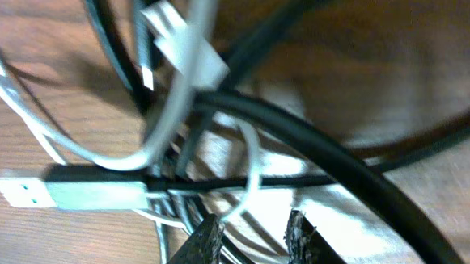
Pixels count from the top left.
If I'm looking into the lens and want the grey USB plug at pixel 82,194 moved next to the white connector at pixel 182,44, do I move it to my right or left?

left

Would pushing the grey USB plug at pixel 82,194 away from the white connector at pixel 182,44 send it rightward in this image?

no

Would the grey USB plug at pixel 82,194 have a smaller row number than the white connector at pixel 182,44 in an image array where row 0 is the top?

no

